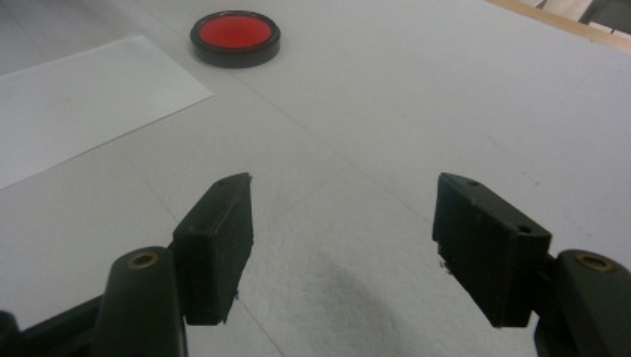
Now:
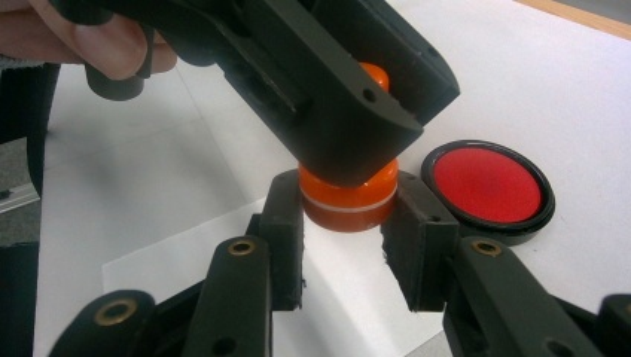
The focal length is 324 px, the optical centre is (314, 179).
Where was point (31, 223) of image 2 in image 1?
out of view
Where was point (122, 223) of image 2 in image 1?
out of view
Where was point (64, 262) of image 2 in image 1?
out of view
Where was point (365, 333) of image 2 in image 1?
[132, 115]
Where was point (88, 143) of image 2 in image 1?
out of view
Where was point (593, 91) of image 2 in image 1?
out of view
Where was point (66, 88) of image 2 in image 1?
out of view
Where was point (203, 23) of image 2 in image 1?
moved
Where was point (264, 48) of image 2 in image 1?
moved
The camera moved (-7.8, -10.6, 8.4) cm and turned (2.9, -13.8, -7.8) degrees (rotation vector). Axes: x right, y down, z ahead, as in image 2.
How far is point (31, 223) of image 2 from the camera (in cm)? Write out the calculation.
In image 1: out of view, so can't triangulate
Estimated depth ≈ 102.4 cm
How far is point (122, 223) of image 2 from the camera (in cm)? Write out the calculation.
In image 1: out of view, so can't triangulate
Estimated depth ≈ 18.0 cm
